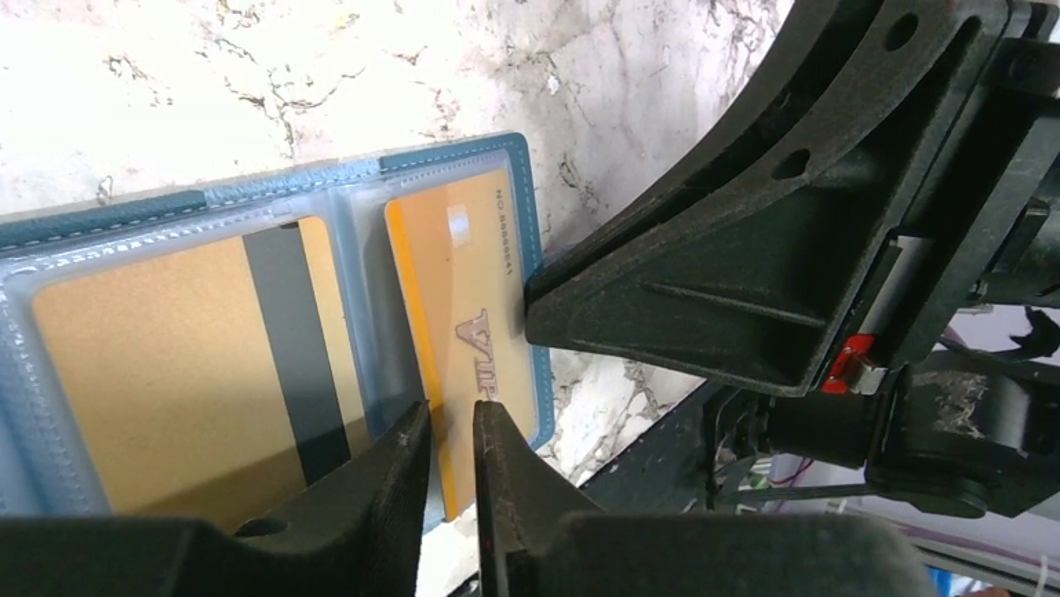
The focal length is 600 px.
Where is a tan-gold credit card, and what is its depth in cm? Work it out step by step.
Pixel: (197, 338)
Edge pixels: (77, 422), (351, 352)
Size in the image = √((351 - 77)² + (422 - 352)²) = 283 px
Real size ≈ 5.3 cm
Distance = focal length × real size / size in the image = 600 × 5.3 / 283 = 11.2 cm
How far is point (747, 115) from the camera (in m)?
0.166
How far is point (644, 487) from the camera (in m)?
0.293
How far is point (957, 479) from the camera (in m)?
0.307
